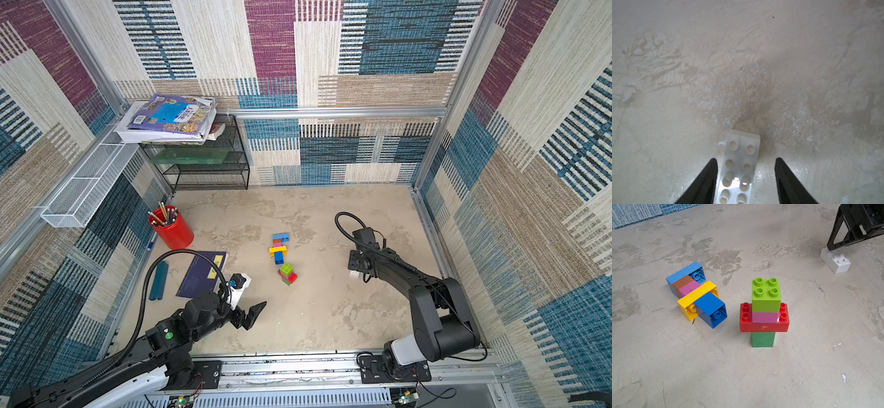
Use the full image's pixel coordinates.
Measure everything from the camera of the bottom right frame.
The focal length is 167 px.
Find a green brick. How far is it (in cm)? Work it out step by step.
Position in the image: (763, 339)
Edge pixels: (752, 339), (774, 339)
Apparent size = 774 − 752 = 22 px
Real size ≈ 3.2 cm
Depth = focal length × real size / apparent size = 167 × 3.2 / 22 = 24.3 cm
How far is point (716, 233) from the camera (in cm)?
42.3
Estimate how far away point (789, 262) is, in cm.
36.4
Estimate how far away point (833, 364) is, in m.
0.241
